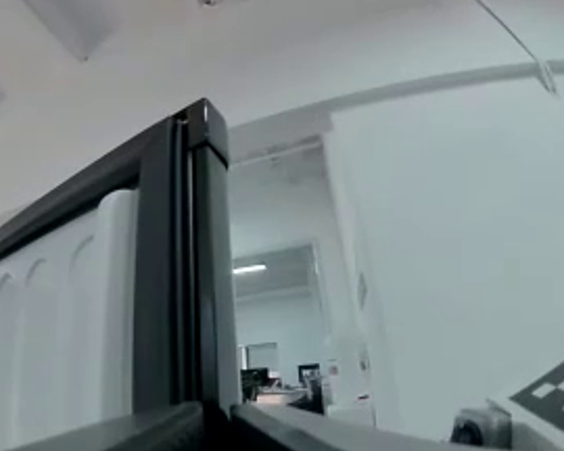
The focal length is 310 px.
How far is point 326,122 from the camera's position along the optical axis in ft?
5.070

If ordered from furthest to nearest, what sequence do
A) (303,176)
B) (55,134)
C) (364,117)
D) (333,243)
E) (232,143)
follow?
(303,176), (333,243), (55,134), (232,143), (364,117)

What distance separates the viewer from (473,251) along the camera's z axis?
3.659 ft

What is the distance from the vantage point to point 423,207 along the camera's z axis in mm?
1215

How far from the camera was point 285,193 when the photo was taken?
3740 millimetres

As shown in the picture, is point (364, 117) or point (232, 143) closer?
point (364, 117)

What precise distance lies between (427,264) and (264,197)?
278.9 cm

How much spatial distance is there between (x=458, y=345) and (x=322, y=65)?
1368 mm

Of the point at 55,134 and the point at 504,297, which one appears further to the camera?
the point at 55,134

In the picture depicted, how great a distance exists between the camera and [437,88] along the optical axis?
4.595 feet

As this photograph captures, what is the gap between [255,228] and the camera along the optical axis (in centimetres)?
365.6

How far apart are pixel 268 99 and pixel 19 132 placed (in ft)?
7.470

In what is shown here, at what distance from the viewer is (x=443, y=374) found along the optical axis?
96.8cm

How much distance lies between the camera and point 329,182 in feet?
12.015

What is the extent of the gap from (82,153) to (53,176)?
27.1cm

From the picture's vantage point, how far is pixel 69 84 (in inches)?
85.33

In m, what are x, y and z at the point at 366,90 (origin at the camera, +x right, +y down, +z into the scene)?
(0.397, -0.614, 1.419)

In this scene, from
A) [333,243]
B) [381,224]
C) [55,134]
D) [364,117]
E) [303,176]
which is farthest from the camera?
[303,176]

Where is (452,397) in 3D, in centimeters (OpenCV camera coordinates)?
(58.7, 55.1, 93.3)

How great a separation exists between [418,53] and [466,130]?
0.468 m

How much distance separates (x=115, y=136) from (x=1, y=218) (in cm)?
117.0

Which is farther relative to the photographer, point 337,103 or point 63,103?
point 63,103

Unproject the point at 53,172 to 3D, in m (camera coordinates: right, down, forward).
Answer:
(-1.485, -0.388, 1.736)
